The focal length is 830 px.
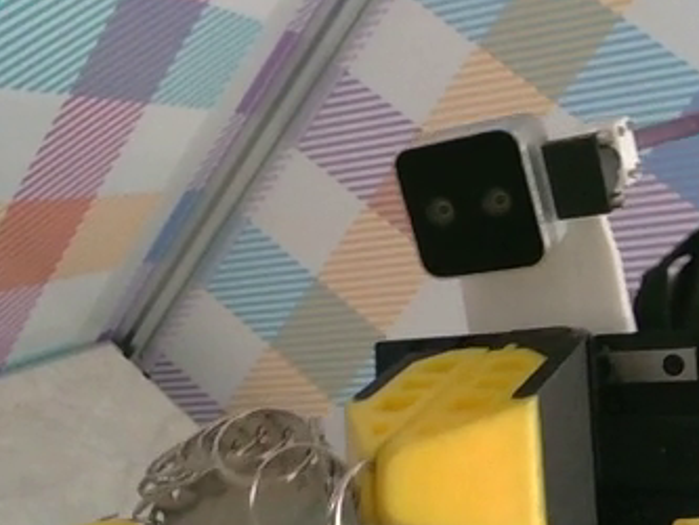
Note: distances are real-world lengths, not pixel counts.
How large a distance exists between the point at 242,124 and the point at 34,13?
303mm

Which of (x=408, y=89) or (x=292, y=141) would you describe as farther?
(x=292, y=141)

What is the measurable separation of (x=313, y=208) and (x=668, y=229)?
325 mm

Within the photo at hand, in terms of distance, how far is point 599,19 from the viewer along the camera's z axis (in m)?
0.674

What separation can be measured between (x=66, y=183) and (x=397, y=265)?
0.302 metres

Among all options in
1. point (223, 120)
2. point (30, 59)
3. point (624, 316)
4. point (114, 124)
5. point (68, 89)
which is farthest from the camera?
point (223, 120)

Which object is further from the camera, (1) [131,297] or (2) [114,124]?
(1) [131,297]

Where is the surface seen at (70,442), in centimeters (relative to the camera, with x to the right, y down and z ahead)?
(-22.1, 14.2, 66.9)

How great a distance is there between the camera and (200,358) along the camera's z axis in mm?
865

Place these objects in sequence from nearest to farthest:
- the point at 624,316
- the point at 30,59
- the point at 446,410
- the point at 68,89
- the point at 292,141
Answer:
the point at 446,410 → the point at 624,316 → the point at 30,59 → the point at 68,89 → the point at 292,141

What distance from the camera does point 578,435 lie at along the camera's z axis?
196mm

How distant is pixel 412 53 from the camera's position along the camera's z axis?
739 millimetres

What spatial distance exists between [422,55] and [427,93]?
0.034 meters

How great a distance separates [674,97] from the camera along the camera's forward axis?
2.165 ft

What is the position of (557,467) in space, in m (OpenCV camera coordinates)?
(0.046, 0.045, 0.181)

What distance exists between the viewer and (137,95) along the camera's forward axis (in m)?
0.615

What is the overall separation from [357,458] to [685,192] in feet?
1.877

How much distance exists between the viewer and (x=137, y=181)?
698 millimetres

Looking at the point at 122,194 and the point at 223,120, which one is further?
the point at 223,120

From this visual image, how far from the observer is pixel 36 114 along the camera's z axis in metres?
0.541

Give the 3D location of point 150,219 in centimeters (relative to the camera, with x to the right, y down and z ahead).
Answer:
(-18.0, -3.9, 75.9)

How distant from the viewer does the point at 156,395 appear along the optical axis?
0.784 metres
